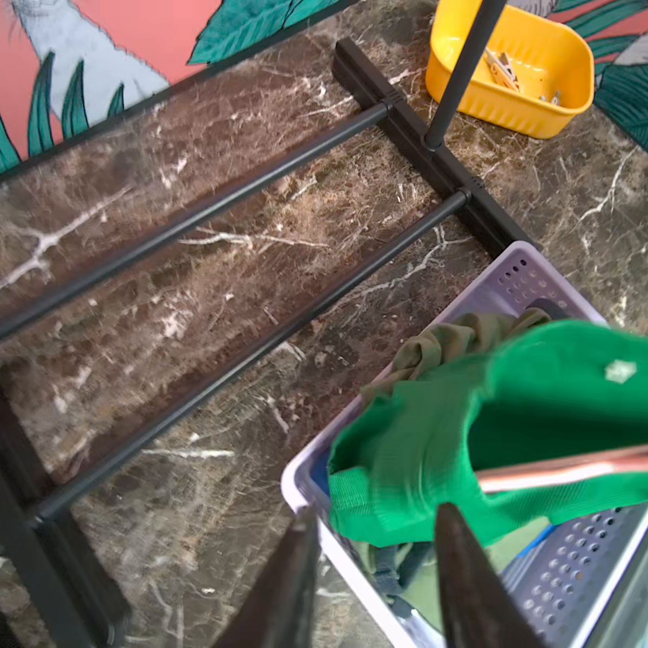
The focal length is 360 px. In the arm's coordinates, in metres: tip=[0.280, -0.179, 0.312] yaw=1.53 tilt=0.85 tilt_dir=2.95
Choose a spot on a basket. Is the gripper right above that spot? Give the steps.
Basket: pixel (519, 277)
Going straight down, the gripper lands at: (323, 480)
Gap right in the picture ≈ 0.214 m
Gap up in the picture ≈ 0.201 m
Picture right, in the arm's axes = (cos(yaw), sin(yaw)) = (cos(1.53), sin(1.53)) = (0.041, 0.999)
Picture up, in the arm's axes = (-sin(yaw), cos(yaw)) = (-0.999, 0.041)
Move = gap right * picture right + gap up * picture up = 0.214 * (0.041, 0.999) + 0.201 * (-0.999, 0.041) = (-0.192, 0.222) m
Target = tip + move = (0.280, -0.179) + (-0.192, 0.222) = (0.088, 0.043) m
Distance to move = sqrt((-0.192)^2 + 0.222^2) = 0.294 m
Lined up (within 0.02 m)? 0.294 >= 0.02, so no
